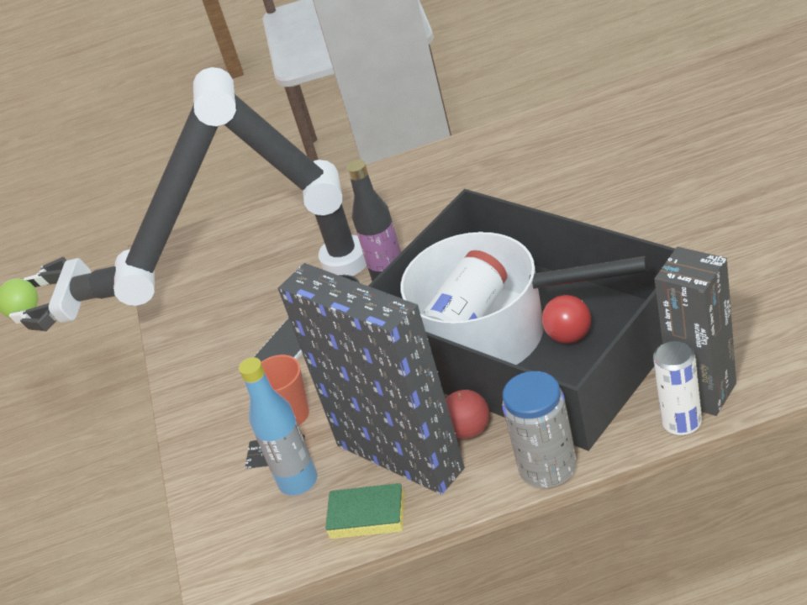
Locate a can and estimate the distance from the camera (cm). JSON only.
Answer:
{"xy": [677, 387], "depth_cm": 170.4}

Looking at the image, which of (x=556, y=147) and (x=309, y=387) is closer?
(x=309, y=387)

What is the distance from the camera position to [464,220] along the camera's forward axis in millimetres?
2104

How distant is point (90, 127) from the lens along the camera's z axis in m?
4.447

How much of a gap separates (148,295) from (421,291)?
42.9 centimetres

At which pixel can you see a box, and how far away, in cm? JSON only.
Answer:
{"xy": [374, 375], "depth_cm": 168.2}

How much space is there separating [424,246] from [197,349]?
411 millimetres

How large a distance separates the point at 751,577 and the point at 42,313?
4.750 ft

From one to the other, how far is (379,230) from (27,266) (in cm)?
215.5

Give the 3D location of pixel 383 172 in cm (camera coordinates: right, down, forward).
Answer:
(-3.6, -23.6, 238.0)

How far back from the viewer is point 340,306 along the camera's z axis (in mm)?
1639

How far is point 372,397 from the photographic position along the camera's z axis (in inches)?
67.96

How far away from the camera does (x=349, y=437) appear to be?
6.074 ft

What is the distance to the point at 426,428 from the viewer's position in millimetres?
1707

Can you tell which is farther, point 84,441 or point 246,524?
point 84,441

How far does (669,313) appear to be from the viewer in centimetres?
169.6

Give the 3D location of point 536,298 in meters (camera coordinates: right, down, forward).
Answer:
(0.196, -0.006, 1.926)

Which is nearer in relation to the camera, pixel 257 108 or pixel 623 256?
pixel 623 256

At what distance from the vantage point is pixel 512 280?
80.05 inches
